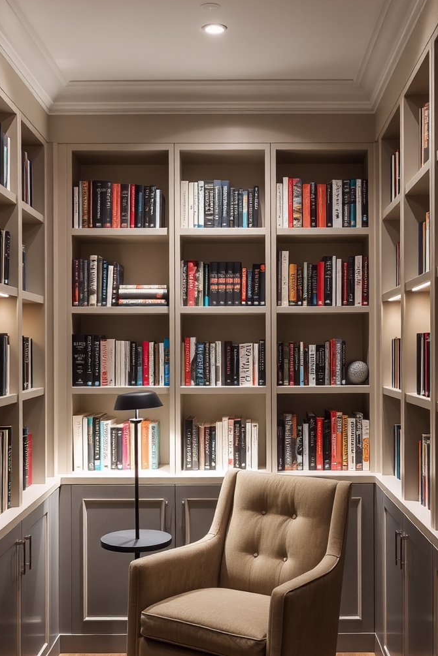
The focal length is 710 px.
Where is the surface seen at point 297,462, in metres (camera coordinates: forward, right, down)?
(3.58, 0.40, 0.69)

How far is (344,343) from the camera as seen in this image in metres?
3.65

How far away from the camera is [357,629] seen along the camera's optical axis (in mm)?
3462

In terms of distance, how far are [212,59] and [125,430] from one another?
183cm

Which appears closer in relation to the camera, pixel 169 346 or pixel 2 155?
pixel 2 155

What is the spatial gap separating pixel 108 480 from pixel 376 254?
176 cm

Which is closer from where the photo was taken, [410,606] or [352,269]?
[410,606]

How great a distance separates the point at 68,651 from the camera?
3.49 metres

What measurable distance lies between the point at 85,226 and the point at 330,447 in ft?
5.56

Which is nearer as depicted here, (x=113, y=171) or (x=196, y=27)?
(x=196, y=27)

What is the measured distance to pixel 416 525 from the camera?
8.36ft

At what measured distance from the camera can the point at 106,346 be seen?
3.65m

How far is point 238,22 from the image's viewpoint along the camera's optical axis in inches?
112

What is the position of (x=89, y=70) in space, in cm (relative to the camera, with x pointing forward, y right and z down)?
(335, -60, -120)

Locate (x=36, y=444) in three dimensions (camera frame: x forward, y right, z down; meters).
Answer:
(3.41, -0.88, 0.56)

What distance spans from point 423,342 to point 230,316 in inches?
54.7

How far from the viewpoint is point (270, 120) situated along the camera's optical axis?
11.9ft

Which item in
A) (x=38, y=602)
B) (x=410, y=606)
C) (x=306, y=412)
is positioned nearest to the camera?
(x=410, y=606)

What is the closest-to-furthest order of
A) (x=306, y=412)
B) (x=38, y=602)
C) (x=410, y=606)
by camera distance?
(x=410, y=606) < (x=38, y=602) < (x=306, y=412)

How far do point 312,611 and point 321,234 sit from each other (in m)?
1.84

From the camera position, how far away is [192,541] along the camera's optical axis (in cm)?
351

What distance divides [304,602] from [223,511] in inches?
27.3

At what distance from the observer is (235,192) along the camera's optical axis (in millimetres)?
3663
